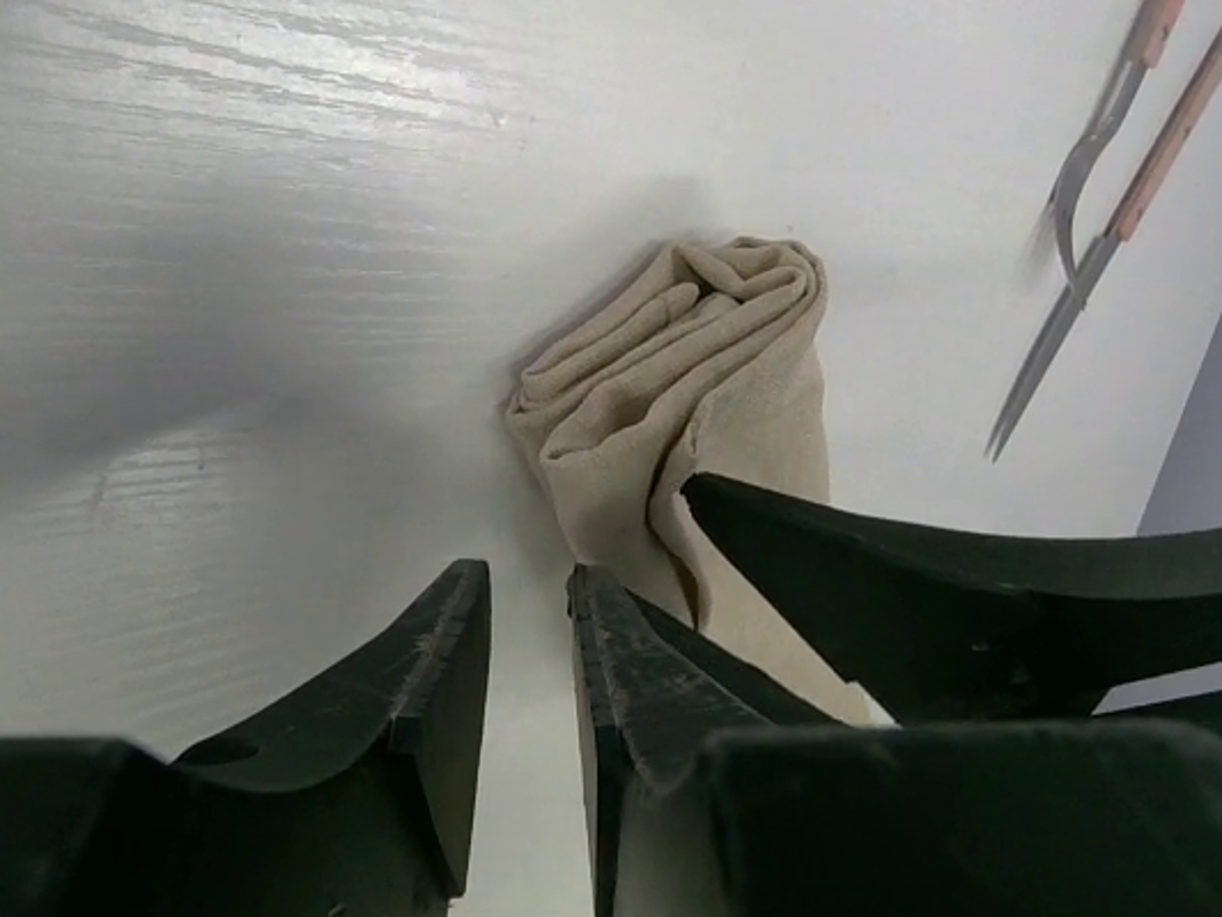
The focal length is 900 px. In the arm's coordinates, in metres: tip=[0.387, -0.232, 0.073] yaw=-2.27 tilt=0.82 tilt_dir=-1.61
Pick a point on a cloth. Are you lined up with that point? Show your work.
Cloth: pixel (692, 375)
Where the gripper would land, going straight down: (353, 466)
Offset right in the picture ≈ 0.068 m
Offset up in the picture ≈ 0.014 m
Picture right, in the arm's axes = (cos(yaw), sin(yaw)) = (cos(-2.27), sin(-2.27)) = (-0.644, -0.765)
Picture up, in the arm's axes = (-sin(yaw), cos(yaw)) = (0.765, -0.644)
Move = offset right * picture right + offset up * picture up = 0.068 * (-0.644, -0.765) + 0.014 * (0.765, -0.644) = (-0.033, -0.061) m
Target = tip + move = (0.387, -0.232) + (-0.033, -0.061) = (0.354, -0.293) m
Length of the move = sqrt((-0.033)^2 + (-0.061)^2) = 0.069 m
Lined up (within 0.02 m)? 0.069 >= 0.02, so no
